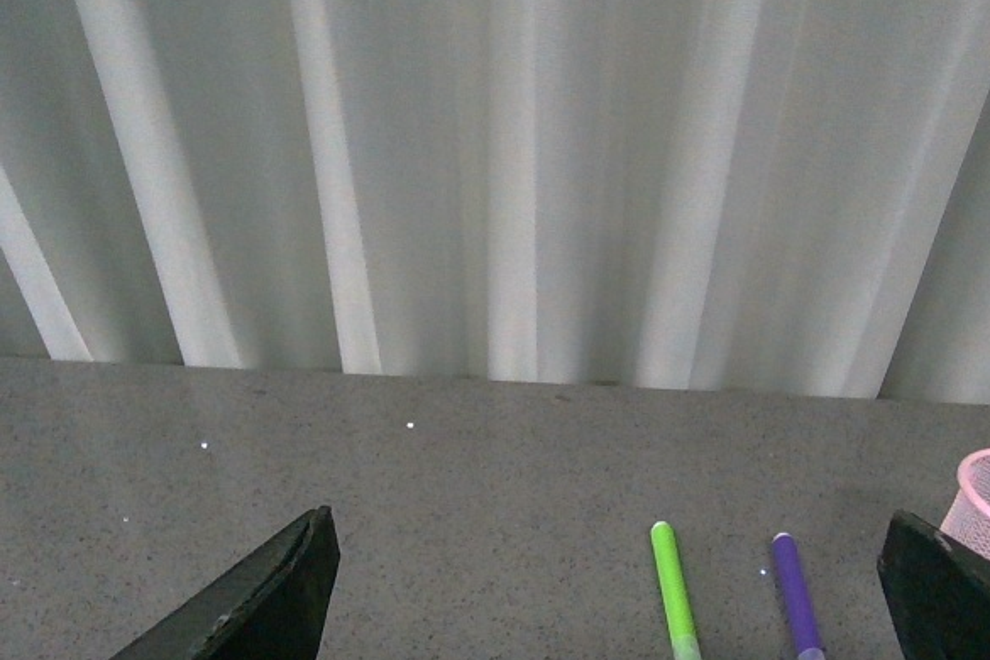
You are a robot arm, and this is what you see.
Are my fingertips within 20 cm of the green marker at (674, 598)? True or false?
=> false
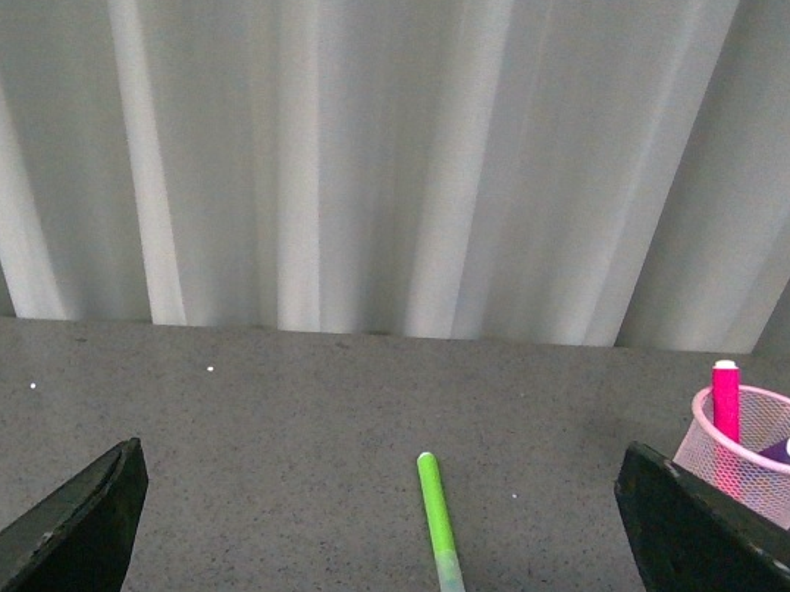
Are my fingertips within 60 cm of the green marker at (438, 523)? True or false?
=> true
